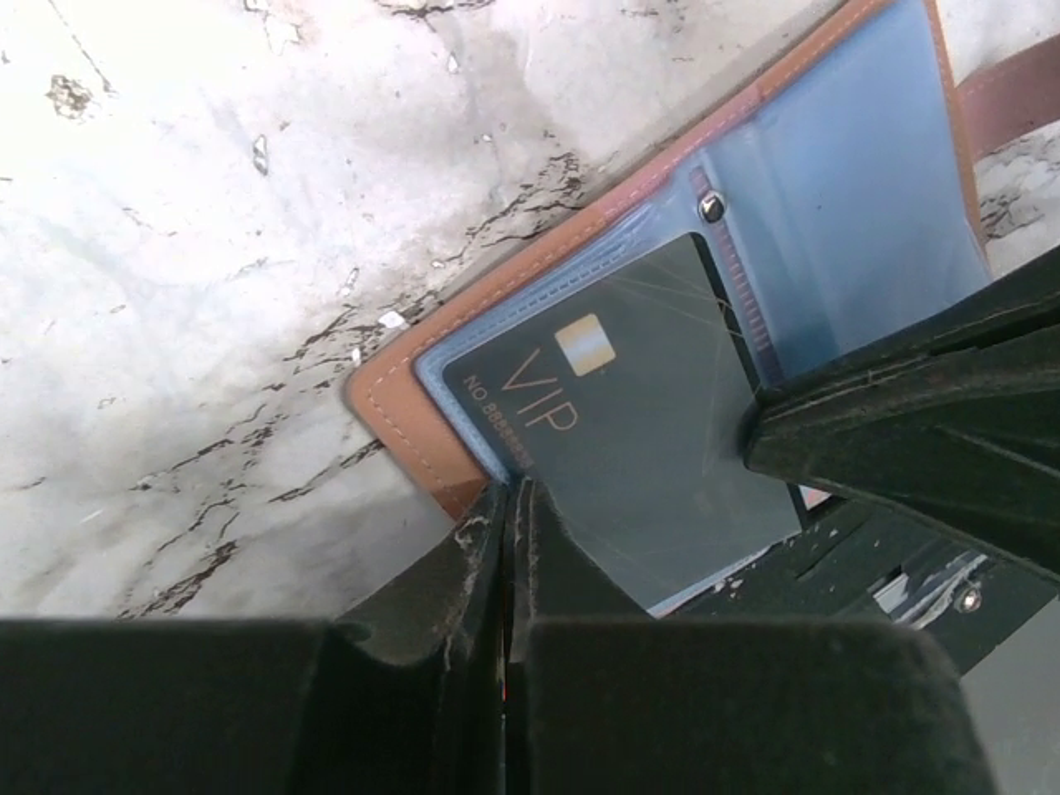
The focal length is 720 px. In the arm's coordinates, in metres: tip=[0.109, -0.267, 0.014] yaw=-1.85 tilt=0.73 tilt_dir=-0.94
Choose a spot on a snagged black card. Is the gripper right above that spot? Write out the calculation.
Snagged black card: at (603, 393)
Where the gripper would land: (502, 486)
Offset right in the picture ≈ 0.018 m
Offset up in the picture ≈ 0.021 m
Picture right, in the arm's axes = (cos(yaw), sin(yaw)) = (cos(-1.85), sin(-1.85)) = (-0.276, -0.961)
Picture up, in the arm's axes = (-sin(yaw), cos(yaw)) = (0.961, -0.276)
Move = offset right · picture right + offset up · picture up = 0.018 · (-0.276, -0.961) + 0.021 · (0.961, -0.276) = (0.015, -0.023) m
New position = tip + move = (0.109, -0.267) + (0.015, -0.023) = (0.124, -0.290) m
Length of the move = √(0.015² + (-0.023)²) = 0.027 m
Lined up (within 0.02 m)? 0.027 ≥ 0.02, so no
